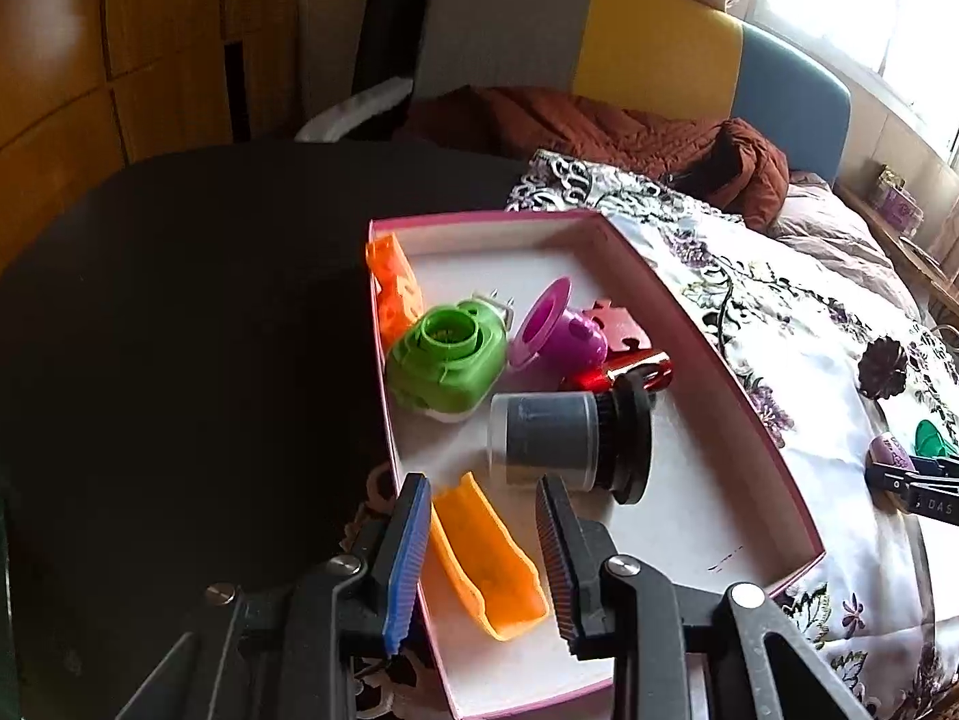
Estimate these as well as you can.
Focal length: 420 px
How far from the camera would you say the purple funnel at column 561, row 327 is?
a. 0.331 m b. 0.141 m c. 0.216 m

c

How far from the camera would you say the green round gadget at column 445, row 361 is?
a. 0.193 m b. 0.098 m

a

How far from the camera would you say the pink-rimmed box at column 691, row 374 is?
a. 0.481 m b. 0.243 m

b

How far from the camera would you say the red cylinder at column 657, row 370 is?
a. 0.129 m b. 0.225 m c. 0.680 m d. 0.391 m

b

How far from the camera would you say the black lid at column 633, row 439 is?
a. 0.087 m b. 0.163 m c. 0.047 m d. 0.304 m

b

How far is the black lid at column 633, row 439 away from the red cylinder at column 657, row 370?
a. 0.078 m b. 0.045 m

a

